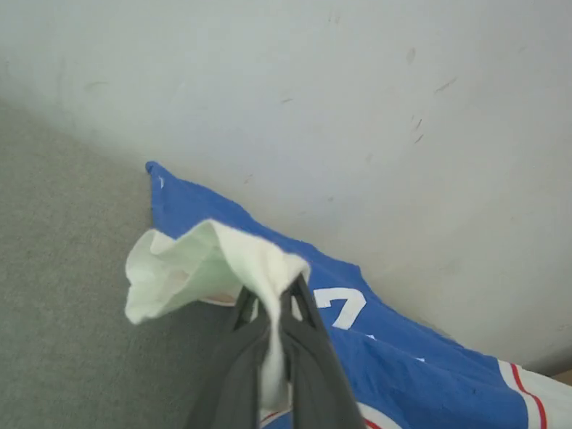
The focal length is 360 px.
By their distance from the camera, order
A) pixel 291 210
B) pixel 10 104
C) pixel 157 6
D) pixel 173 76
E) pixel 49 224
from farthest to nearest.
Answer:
1. pixel 291 210
2. pixel 173 76
3. pixel 157 6
4. pixel 10 104
5. pixel 49 224

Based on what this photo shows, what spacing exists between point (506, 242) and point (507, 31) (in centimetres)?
38.2

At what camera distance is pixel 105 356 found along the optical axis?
0.761ft

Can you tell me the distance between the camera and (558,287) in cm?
74.1

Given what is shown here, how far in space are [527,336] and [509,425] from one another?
0.750 meters

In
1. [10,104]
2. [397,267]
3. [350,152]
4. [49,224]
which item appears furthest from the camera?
[397,267]

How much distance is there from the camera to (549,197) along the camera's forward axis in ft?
1.887

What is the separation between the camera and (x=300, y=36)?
0.409 metres

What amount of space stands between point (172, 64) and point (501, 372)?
472mm

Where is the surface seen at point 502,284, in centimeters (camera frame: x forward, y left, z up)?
(72.8, -44.3, -14.3)

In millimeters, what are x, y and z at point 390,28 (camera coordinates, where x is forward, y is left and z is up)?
(403, -116, 208)

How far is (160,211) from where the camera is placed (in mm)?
354

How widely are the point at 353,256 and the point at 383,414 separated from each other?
385 millimetres

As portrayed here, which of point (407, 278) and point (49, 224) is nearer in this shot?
point (49, 224)

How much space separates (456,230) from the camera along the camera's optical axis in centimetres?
62.1

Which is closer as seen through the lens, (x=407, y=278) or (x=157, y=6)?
(x=157, y=6)

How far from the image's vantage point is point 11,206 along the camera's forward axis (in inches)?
10.28

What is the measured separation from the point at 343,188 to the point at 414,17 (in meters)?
0.245

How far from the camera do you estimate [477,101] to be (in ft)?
1.516

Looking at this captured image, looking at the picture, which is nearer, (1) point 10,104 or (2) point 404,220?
(1) point 10,104

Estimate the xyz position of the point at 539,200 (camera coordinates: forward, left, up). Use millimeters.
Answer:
(579, -413, 22)

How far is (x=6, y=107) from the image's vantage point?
0.323 meters

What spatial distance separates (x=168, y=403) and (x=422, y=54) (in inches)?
17.20
